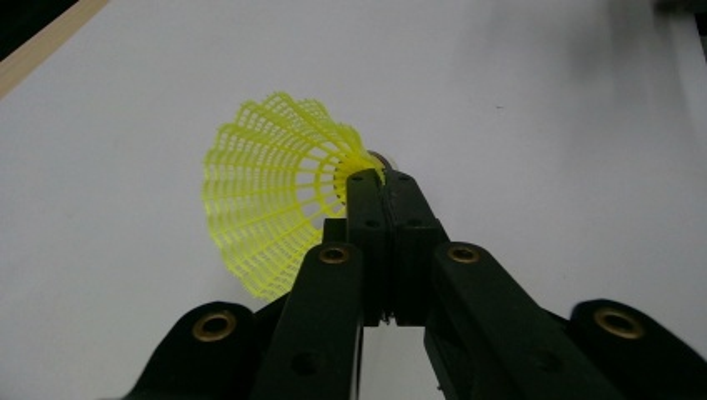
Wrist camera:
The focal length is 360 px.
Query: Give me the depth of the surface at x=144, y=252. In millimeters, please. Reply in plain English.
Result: The range from the camera to the surface at x=144, y=252 is 195 mm.
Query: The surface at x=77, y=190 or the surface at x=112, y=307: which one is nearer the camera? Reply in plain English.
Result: Checking the surface at x=77, y=190 against the surface at x=112, y=307, the one with less depth is the surface at x=112, y=307.
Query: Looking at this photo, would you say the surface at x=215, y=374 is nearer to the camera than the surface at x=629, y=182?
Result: Yes
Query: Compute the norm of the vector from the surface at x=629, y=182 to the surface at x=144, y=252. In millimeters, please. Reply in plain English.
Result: From the surface at x=629, y=182 to the surface at x=144, y=252 it is 263 mm.
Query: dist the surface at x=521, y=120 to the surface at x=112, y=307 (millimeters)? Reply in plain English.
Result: The 3D distance between the surface at x=521, y=120 and the surface at x=112, y=307 comes to 249 mm.
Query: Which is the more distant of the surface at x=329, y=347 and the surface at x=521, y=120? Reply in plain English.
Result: When the surface at x=329, y=347 and the surface at x=521, y=120 are compared by camera distance, the farther is the surface at x=521, y=120.
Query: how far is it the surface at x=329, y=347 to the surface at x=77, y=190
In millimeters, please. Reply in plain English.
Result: The distance of the surface at x=329, y=347 from the surface at x=77, y=190 is about 242 mm.
